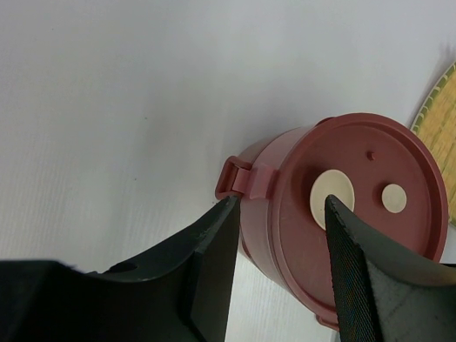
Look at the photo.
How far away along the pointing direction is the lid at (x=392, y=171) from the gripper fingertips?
About 0.075 m, forward only.
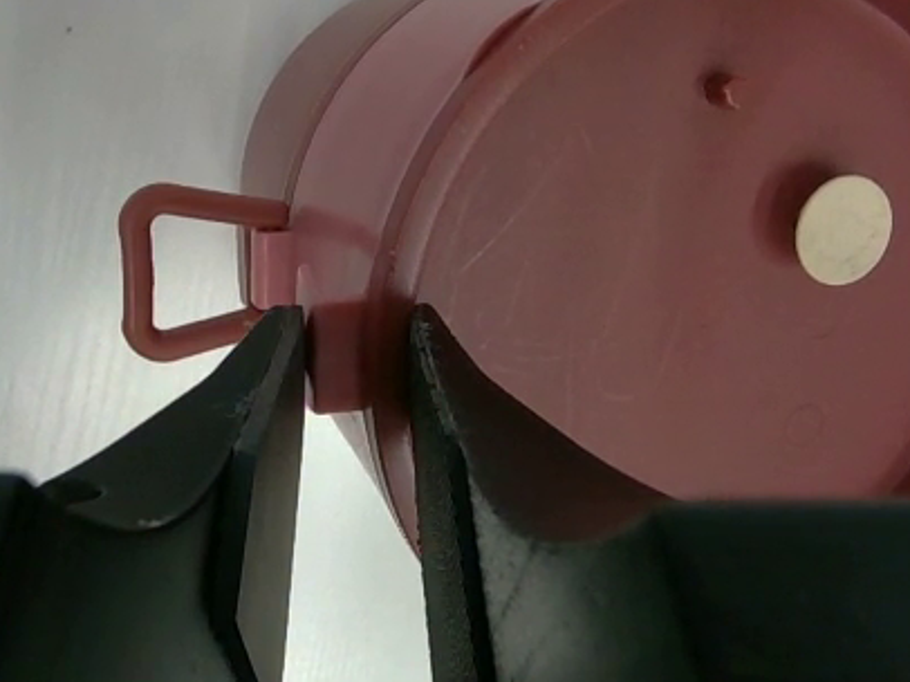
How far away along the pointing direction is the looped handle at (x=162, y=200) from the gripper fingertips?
About 0.036 m, forward only.
